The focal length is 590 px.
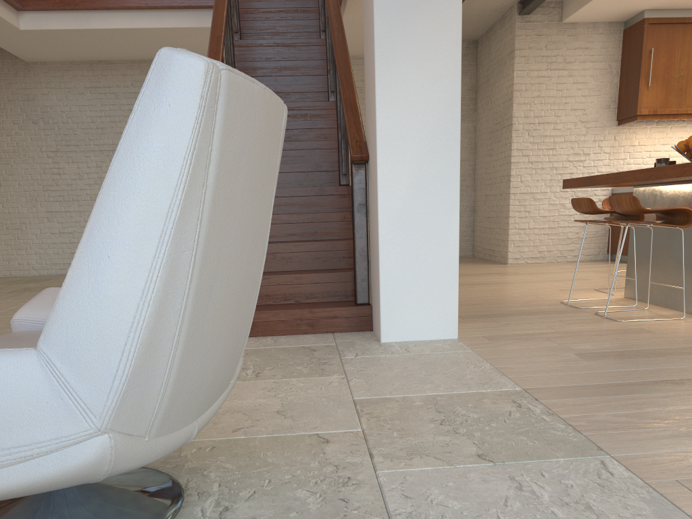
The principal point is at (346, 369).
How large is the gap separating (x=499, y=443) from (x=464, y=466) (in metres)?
0.21

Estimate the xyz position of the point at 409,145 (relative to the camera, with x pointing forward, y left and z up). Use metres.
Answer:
(3.10, -0.33, 1.18)

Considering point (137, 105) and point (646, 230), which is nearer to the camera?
point (137, 105)

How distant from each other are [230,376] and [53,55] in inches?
326

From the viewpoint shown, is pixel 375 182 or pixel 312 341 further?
pixel 312 341

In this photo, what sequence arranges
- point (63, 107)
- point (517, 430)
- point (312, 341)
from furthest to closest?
point (63, 107) > point (312, 341) > point (517, 430)

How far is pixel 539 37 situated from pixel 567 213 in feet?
6.86

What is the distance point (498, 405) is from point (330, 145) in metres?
3.32

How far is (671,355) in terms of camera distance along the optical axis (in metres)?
2.83

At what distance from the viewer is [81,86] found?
320 inches

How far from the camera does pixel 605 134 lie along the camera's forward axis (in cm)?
734

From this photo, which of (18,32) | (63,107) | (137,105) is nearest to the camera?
(137,105)

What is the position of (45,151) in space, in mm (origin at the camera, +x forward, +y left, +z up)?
(8288, 4226, 3071)

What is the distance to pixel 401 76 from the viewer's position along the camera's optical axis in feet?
9.88

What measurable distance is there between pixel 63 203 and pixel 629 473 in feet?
28.9

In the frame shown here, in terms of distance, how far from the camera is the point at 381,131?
3.07 m

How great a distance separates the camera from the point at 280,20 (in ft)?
20.8

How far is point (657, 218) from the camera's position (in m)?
3.89

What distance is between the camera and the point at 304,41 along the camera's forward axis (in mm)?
5952

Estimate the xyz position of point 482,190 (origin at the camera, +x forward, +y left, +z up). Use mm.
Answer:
(8525, -1970, 2591)

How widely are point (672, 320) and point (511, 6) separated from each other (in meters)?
5.26

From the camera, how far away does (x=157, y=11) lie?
265 inches
